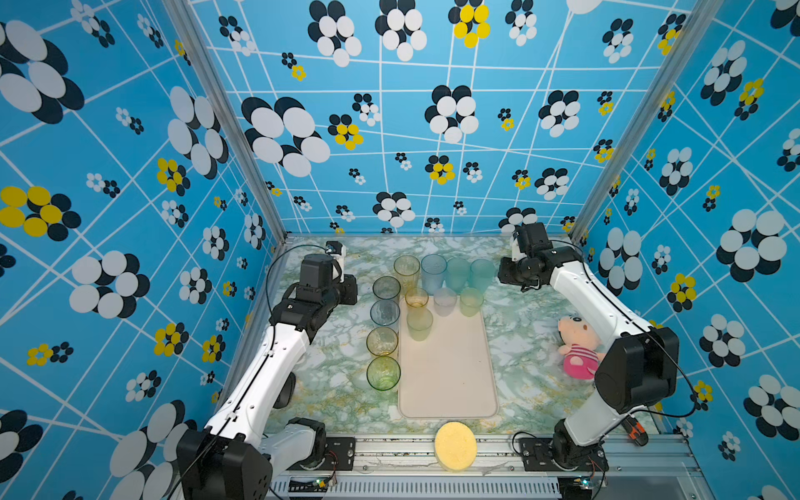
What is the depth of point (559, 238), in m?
1.229
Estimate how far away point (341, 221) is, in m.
1.221
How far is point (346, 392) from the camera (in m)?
0.850
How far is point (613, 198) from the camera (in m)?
1.045
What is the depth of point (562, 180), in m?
1.070
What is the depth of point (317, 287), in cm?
58.3
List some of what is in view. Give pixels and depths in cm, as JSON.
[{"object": "tall amber glass", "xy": [407, 274], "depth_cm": 93.3}, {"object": "tall green-teal glass", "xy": [478, 277], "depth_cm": 99.0}, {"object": "pale pink rectangular tray", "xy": [441, 380], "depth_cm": 85.8}]
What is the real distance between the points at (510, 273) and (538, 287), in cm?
9.9
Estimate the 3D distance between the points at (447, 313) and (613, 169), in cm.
71.3
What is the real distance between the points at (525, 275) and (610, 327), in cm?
25.9
